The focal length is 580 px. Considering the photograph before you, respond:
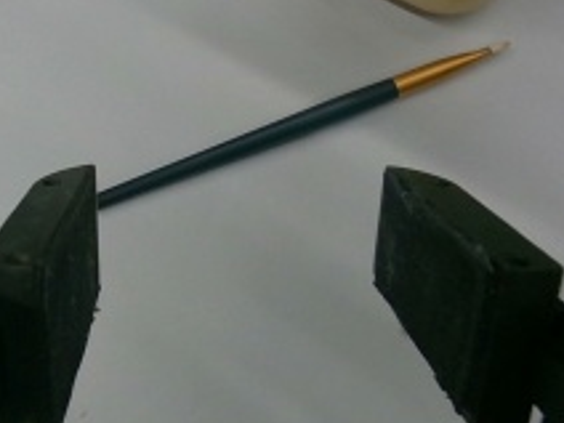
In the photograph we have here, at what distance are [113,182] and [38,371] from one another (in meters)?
0.123

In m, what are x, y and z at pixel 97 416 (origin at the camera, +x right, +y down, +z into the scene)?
(-0.054, 0.060, 0.166)

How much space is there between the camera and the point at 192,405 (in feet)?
0.555

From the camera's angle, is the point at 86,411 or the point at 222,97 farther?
the point at 222,97

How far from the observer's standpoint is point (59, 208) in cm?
8.0

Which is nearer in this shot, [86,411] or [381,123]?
[86,411]

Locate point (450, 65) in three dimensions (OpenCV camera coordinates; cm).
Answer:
(5.6, -5.0, 20.3)

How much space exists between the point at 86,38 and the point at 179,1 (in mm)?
37

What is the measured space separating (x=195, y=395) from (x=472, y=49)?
0.146 metres

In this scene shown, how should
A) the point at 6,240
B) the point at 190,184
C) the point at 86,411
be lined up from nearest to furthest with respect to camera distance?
1. the point at 6,240
2. the point at 86,411
3. the point at 190,184

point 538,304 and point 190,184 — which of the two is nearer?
point 538,304

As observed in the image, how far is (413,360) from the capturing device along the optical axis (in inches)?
6.99

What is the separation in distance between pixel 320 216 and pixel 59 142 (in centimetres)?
9.1

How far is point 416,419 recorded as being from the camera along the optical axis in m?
0.173

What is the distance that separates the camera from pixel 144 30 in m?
0.201

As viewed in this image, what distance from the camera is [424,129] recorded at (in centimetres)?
19.8

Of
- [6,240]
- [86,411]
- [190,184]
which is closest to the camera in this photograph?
[6,240]

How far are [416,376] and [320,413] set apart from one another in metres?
0.030

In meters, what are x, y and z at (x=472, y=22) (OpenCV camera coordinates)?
(0.065, -0.066, 0.210)

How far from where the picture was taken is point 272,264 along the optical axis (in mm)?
182

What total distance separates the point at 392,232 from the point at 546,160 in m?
0.120

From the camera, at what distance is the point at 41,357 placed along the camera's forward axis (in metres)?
0.068

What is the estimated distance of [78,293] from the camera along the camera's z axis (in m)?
0.080
